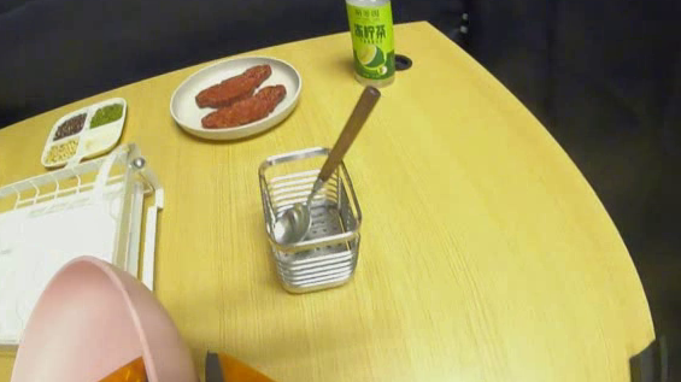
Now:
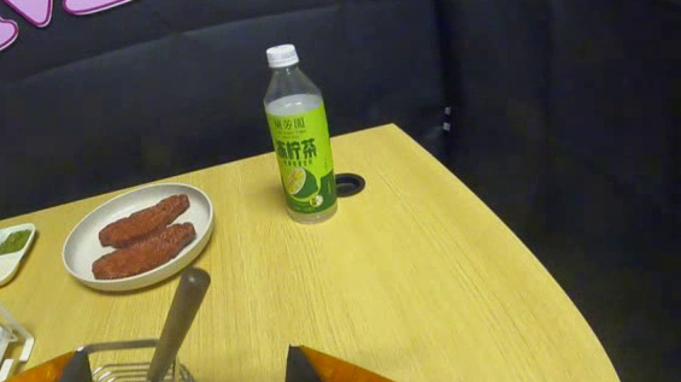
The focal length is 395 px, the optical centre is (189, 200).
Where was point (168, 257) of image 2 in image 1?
[269, 110]
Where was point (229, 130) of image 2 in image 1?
[287, 18]
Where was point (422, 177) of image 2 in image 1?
[453, 63]
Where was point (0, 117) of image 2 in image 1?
[77, 11]
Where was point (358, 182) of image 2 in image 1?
[406, 61]
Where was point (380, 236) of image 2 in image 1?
[429, 100]
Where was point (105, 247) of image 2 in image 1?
[204, 108]
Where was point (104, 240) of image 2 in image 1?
[201, 102]
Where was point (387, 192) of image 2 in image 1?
[430, 70]
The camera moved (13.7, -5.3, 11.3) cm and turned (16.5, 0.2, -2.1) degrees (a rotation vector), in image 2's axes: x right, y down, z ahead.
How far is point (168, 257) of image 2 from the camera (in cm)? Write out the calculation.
In image 1: (269, 110)
Lens distortion: too large to triangulate
Estimated depth ≈ 43.9 cm
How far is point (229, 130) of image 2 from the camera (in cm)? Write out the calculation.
In image 1: (287, 18)
Lens distortion: too large to triangulate
Estimated depth ≈ 70.9 cm
